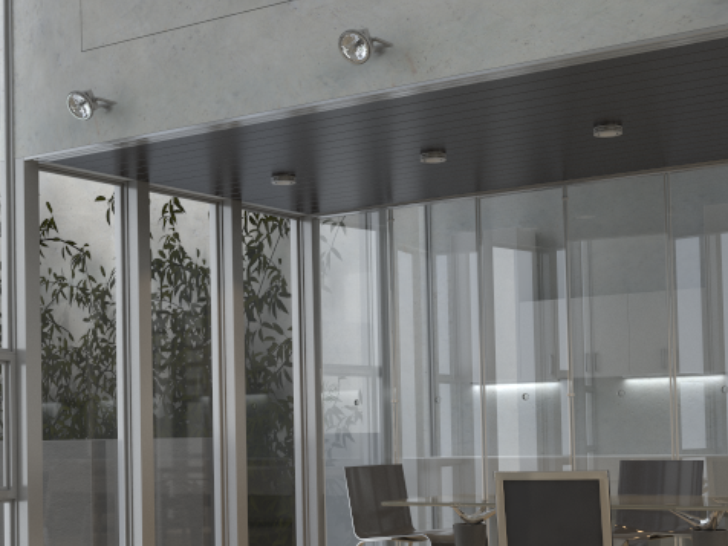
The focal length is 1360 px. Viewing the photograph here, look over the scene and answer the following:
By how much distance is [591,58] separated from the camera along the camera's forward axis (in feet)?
19.1

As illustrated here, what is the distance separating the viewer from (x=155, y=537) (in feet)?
27.6

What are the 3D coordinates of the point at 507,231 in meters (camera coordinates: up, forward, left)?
(0.27, 9.04, -0.95)

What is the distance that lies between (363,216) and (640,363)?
233 cm

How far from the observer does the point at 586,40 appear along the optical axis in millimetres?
5780

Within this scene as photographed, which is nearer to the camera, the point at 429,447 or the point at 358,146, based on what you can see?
the point at 358,146

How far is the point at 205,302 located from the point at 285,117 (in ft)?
8.36

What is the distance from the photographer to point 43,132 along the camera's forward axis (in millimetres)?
7576

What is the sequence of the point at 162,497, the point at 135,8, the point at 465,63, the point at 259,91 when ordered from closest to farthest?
the point at 465,63 < the point at 259,91 < the point at 135,8 < the point at 162,497

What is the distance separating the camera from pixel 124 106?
7.24m

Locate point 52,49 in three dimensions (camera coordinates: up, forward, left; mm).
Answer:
(1227, 7582, 1718)

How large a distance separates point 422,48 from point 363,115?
0.69 m

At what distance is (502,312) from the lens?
9.01m

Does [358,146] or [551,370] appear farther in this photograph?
[551,370]

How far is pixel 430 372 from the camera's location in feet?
30.4

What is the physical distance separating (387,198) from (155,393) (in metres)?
2.08

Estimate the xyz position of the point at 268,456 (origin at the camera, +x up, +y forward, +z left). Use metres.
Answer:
(-1.29, 9.44, 0.67)

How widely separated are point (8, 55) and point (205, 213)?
6.05 ft

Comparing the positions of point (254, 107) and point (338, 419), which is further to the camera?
point (338, 419)

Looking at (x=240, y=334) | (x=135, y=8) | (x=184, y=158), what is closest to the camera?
(x=135, y=8)

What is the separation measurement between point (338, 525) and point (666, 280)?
2947mm

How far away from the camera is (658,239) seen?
27.8 ft

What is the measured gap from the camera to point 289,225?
989cm
